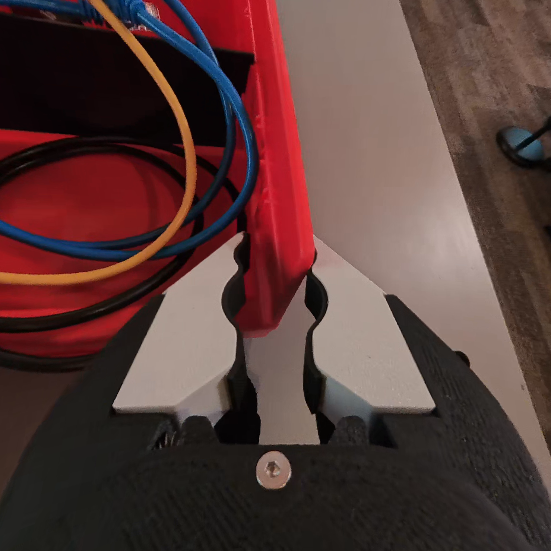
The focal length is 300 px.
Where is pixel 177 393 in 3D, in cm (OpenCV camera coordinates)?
(-2.2, 2.6, 6.8)

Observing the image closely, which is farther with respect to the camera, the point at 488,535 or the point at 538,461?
the point at 538,461

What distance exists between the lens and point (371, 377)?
71mm

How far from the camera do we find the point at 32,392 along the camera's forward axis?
159 millimetres

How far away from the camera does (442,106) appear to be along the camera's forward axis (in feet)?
4.70

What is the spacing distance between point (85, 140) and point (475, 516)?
25.1 cm

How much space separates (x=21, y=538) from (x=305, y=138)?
278mm

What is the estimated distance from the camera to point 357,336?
81mm

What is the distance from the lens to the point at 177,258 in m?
0.17

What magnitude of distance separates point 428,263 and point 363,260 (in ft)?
0.19

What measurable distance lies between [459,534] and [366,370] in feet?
0.10

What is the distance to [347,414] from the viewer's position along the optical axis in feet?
0.23

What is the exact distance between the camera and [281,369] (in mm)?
190

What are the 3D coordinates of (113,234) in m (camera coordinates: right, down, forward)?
(-0.105, -0.027, 0.193)

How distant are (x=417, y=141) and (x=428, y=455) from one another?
0.31 meters

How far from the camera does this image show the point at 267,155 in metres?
0.14

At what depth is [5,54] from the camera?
151 mm

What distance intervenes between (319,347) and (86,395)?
0.179ft

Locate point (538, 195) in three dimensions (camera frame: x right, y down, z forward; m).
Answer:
(1.189, -0.364, 1.338)
